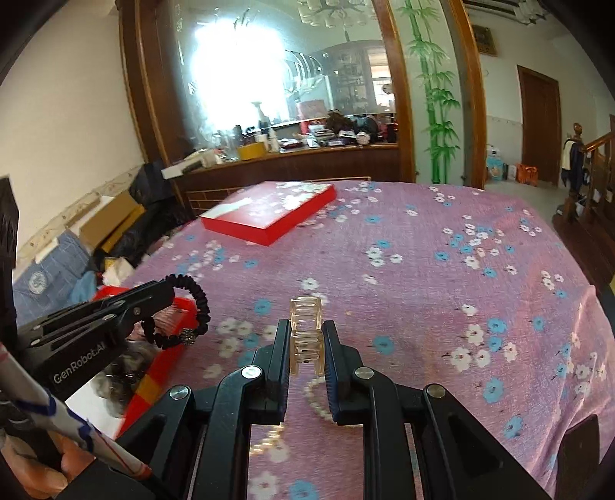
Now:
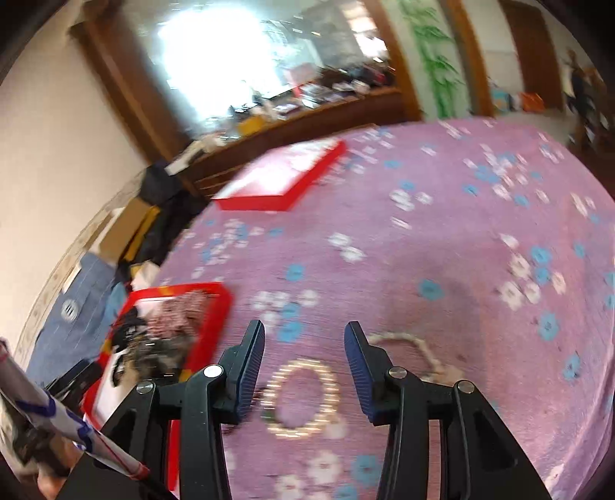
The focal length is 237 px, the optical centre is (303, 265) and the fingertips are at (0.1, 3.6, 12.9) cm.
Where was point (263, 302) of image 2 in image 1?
[228, 327]
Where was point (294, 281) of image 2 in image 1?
[259, 314]
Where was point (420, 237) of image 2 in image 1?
[383, 294]
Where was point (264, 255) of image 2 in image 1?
[236, 283]
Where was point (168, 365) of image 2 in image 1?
[131, 367]
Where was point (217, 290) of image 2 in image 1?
[187, 306]
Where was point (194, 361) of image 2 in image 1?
[153, 368]
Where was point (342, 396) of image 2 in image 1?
[287, 425]
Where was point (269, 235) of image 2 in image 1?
[244, 265]
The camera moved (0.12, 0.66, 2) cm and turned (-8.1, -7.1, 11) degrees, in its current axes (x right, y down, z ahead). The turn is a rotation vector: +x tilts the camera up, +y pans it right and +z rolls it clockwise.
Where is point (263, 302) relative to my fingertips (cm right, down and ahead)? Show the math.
Same point in image 1: (228, 327)
Lens distortion: small
Without the rotation = (228, 327) rotated by (8.1, 7.1, -11) degrees = (270, 301)
Disparity in x = 270 − 263 = 7 px, too small to triangulate
Depth by eye ≈ 27.1 cm
Right of the camera = (x − centre x) × depth ÷ focal length = (263 − 303) × 27.1 ÷ 237 = -4.6 cm
Down from the camera = (y − centre y) × depth ÷ focal length = (302 − 265) × 27.1 ÷ 237 = 4.2 cm
Offset = (right, down, depth) − fingertips = (-4.6, 4.2, 27.1) − (0.1, 3.6, 12.9) = (-4.7, 0.6, 14.2) cm
Would the fingertips close on that exact spot? no
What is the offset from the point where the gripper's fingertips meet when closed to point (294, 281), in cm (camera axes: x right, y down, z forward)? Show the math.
Same point in image 1: (259, 314)
Lens distortion: small
Without the rotation = (259, 314) rotated by (8.1, 7.1, -11) degrees = (296, 284)
Disparity in y = 284 − 281 = 3 px, too small to triangulate
Depth by eye ≈ 27.4 cm
Right of the camera = (x − centre x) × depth ÷ focal length = (294 − 303) × 27.4 ÷ 237 = -1.0 cm
Down from the camera = (y − centre y) × depth ÷ focal length = (281 − 265) × 27.4 ÷ 237 = 1.8 cm
Offset = (right, down, depth) − fingertips = (-1.0, 1.8, 27.4) − (0.1, 3.6, 12.9) = (-1.1, -1.8, 14.5) cm
Would the fingertips close on that exact spot? no
